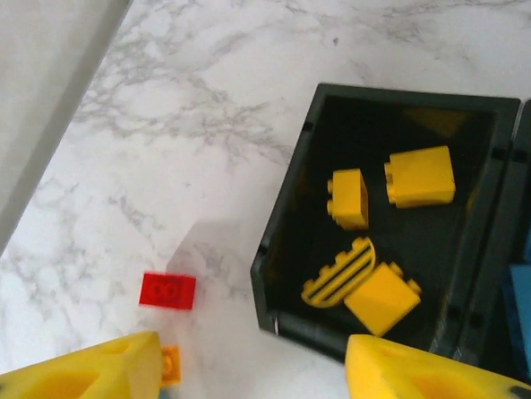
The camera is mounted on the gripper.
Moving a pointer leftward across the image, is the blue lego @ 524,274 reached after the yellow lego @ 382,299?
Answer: no
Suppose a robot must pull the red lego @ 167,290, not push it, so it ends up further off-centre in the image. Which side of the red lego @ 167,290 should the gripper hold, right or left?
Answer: left
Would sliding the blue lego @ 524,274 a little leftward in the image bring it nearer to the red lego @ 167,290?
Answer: yes
